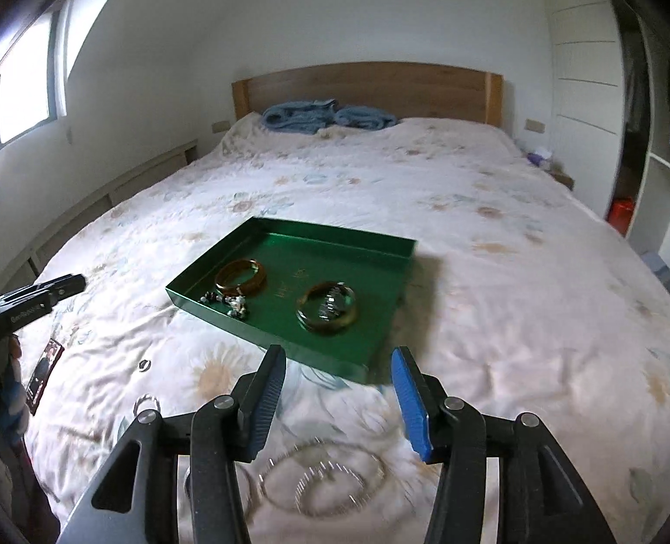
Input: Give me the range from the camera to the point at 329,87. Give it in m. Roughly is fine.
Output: 1.43m
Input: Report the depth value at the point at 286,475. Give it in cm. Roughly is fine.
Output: 17cm
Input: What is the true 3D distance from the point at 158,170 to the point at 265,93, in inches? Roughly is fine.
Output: 36in
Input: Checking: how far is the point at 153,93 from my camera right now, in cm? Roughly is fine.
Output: 124cm
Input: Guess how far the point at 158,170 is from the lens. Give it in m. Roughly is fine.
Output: 1.50m
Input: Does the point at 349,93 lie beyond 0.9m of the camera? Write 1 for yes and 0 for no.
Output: 1
